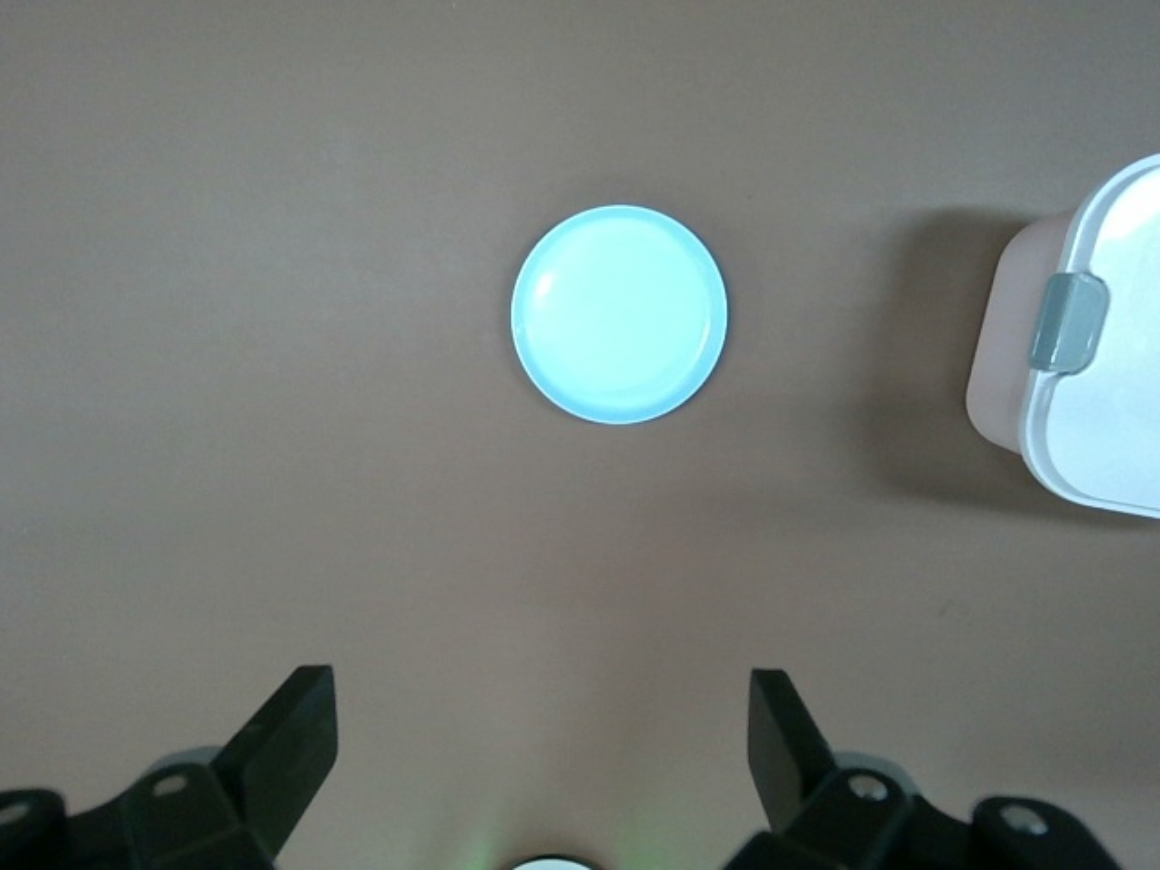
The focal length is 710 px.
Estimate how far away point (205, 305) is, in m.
0.631
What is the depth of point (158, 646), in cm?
68.9
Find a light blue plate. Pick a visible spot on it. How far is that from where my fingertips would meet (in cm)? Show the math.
Where the fingertips would meet: pixel (541, 708), depth ≈ 16.4 cm
Light blue plate: pixel (620, 314), depth ≈ 61.5 cm
Forward = object depth − fingertip depth = 61.5 − 16.4 = 45.1 cm
Right of the fingertips ≈ 4.1 cm
Down from the fingertips ≈ -17.4 cm
Total distance = √(forward² + right² + down²) = √(45.1² + 4.1² + (-17.4)²) = 48.5 cm
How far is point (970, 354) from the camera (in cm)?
62.0
